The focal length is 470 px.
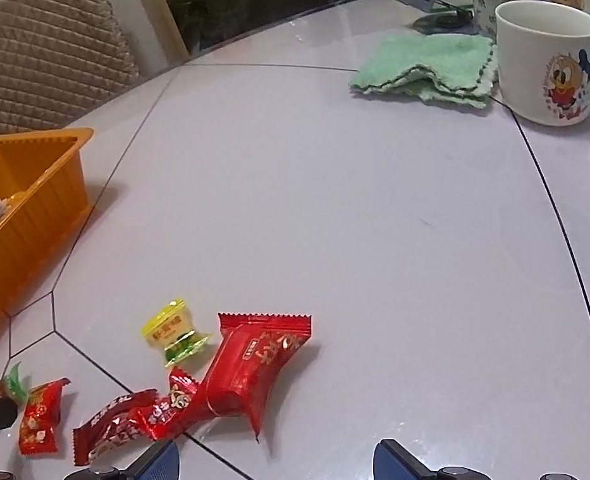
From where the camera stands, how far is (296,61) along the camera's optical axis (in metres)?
0.513

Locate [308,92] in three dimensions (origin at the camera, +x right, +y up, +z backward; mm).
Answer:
(14, 145, -447)

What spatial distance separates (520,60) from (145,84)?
47.0 centimetres

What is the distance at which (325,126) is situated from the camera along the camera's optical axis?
1.285 feet

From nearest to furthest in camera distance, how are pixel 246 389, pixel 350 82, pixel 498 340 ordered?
pixel 246 389 → pixel 498 340 → pixel 350 82

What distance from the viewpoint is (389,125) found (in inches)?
14.71

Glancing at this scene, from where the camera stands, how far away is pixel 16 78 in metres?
0.987

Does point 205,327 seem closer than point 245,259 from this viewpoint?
Yes

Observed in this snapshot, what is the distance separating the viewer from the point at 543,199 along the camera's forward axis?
0.280m

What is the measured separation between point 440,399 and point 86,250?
11.44 inches

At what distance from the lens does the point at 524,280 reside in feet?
0.787

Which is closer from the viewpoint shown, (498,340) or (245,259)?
(498,340)

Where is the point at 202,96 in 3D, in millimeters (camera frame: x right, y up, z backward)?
(-100, 162, -504)

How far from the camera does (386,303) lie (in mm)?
252

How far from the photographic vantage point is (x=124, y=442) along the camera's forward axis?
0.220m

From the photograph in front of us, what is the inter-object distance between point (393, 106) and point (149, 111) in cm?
28.2

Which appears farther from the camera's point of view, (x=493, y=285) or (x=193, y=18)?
(x=193, y=18)

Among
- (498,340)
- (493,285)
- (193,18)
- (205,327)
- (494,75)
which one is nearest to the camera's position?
(498,340)

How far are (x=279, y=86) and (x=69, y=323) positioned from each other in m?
0.309

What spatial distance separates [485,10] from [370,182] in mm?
247

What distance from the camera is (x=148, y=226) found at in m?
0.357

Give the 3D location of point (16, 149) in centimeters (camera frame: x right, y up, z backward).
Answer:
(-28.7, 10.9, -43.0)

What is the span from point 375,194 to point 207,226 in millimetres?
120
